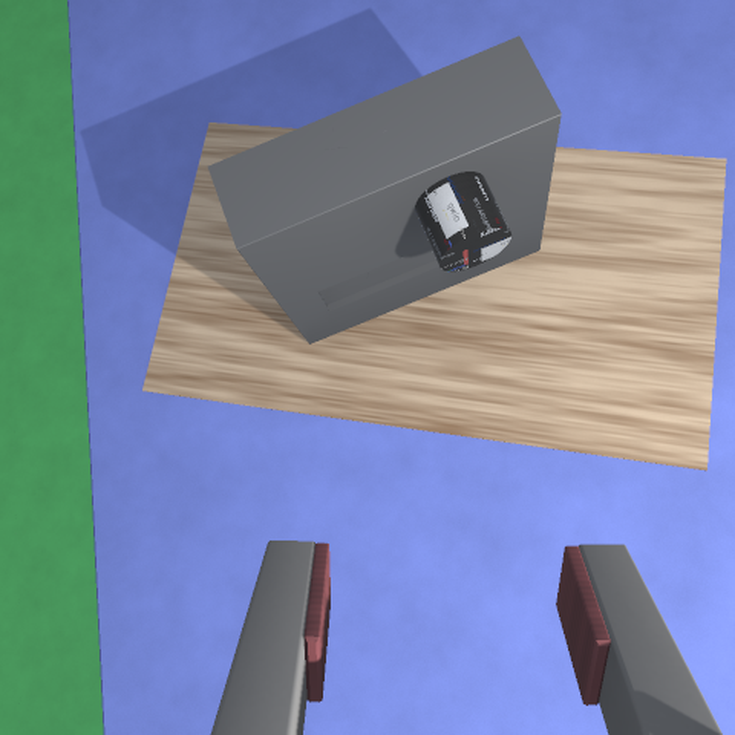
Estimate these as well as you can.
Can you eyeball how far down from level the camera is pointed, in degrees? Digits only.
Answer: 72
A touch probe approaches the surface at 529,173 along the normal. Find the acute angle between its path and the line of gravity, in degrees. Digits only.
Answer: 90
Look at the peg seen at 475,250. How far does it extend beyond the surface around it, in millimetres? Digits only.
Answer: 35
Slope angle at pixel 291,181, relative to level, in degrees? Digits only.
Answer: 0
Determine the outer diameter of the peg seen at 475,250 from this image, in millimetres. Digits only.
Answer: 41
